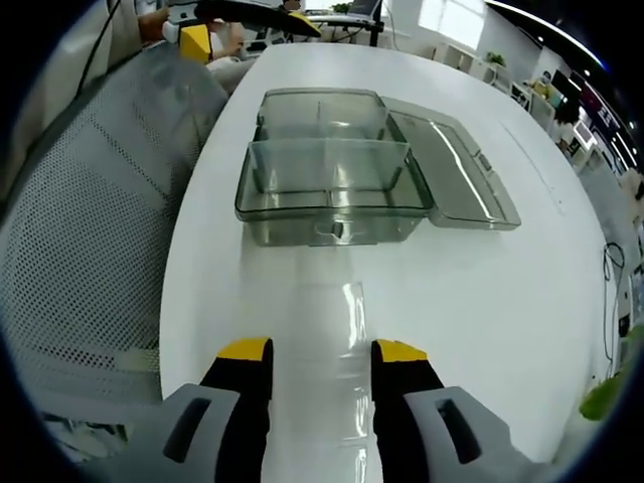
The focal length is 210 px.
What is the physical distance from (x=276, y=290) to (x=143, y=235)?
14.2 centimetres

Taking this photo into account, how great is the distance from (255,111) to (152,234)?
0.20 meters

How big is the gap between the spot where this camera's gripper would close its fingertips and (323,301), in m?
0.03

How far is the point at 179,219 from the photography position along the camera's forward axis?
15.8 cm

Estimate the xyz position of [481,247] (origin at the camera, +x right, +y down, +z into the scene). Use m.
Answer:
(0.146, 0.001, 0.156)

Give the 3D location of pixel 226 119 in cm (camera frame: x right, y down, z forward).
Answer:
(-12.8, -17.0, 22.8)

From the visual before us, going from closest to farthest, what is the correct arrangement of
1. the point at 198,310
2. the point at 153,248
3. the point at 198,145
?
the point at 198,310 → the point at 153,248 → the point at 198,145

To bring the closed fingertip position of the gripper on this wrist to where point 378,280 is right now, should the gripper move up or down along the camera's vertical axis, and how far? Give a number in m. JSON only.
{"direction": "up", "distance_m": 0.038}

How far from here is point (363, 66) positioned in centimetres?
34.4

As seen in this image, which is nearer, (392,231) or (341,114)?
(392,231)

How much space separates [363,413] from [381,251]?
0.11 metres

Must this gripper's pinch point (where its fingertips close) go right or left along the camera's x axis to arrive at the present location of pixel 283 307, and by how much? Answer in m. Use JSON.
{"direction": "left", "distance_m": 0.029}

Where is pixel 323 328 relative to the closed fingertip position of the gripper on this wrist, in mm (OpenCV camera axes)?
(-4, -10, 1)

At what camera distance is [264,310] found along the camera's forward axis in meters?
0.13

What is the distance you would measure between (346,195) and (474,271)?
12.7cm

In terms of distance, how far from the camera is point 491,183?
157 millimetres

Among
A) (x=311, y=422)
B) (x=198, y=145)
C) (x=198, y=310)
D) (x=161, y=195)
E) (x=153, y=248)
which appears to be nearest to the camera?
(x=311, y=422)

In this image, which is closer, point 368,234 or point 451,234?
point 368,234

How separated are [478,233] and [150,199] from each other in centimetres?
32.5

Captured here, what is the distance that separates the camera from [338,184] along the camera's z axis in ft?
0.56

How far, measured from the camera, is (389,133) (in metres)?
0.17

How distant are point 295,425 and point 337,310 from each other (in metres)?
0.08

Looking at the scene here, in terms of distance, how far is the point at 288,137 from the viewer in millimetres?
201

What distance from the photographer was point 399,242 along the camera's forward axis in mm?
155

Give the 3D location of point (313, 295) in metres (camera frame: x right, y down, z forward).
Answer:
(-0.006, 0.032, 0.136)

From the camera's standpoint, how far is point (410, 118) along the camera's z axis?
0.625 ft

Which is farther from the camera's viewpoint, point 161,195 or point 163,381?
point 161,195
